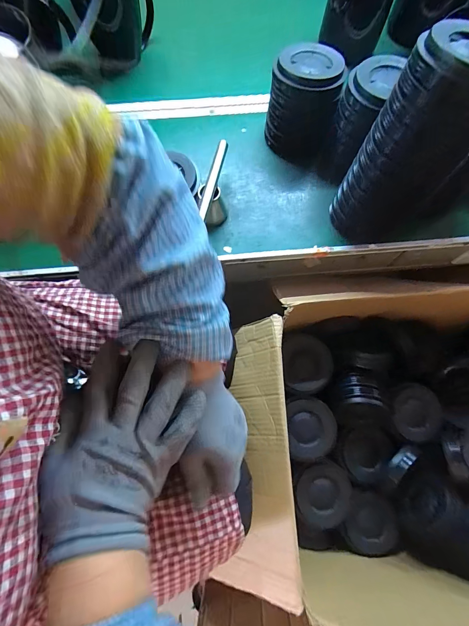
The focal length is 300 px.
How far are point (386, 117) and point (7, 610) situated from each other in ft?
1.943

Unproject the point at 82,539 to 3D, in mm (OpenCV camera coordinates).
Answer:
(-106, 158, 208)

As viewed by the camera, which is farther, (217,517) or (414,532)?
(414,532)

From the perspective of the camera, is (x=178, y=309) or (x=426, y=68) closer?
(x=178, y=309)

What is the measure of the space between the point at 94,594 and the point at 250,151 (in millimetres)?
662

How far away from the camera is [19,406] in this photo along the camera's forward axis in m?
0.183

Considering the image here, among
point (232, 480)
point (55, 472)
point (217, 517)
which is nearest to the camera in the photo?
point (55, 472)

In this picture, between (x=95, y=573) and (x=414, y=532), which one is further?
(x=414, y=532)

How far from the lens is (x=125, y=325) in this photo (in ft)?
0.854

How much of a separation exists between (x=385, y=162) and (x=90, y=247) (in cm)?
41.5

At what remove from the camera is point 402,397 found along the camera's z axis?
0.634 meters

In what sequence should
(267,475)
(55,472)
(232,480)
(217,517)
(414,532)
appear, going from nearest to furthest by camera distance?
(55,472), (232,480), (217,517), (267,475), (414,532)

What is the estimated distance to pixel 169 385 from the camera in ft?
0.837

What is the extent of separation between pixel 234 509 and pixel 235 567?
0.728 ft

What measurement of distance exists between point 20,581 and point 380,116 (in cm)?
58.6

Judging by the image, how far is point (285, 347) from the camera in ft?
2.066

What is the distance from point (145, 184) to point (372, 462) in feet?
2.201

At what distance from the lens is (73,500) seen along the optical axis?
0.711 ft

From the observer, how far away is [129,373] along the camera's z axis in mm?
249

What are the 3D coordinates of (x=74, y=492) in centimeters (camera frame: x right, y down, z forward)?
(-11.7, 13.1, 21.9)

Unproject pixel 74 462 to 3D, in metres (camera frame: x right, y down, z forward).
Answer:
(-0.122, 0.113, 0.226)

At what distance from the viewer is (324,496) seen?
23.21 inches

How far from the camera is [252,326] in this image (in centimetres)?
56.2
